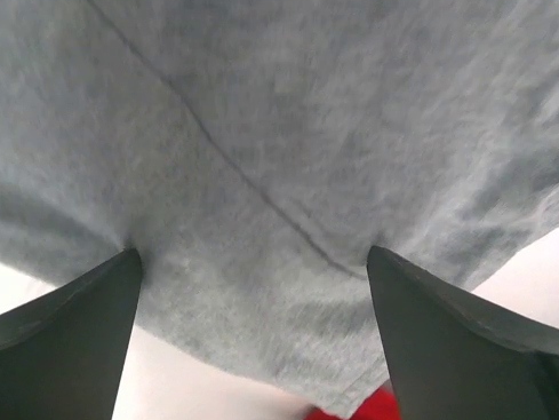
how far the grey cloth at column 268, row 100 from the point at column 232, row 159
2.0 centimetres
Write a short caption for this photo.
Gripper over rumpled grey fabric
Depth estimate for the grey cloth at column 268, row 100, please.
12.2 centimetres
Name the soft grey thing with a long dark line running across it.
A piece of grey cloth
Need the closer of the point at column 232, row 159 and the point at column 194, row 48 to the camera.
the point at column 194, row 48
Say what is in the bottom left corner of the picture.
It is a dark gripper finger.
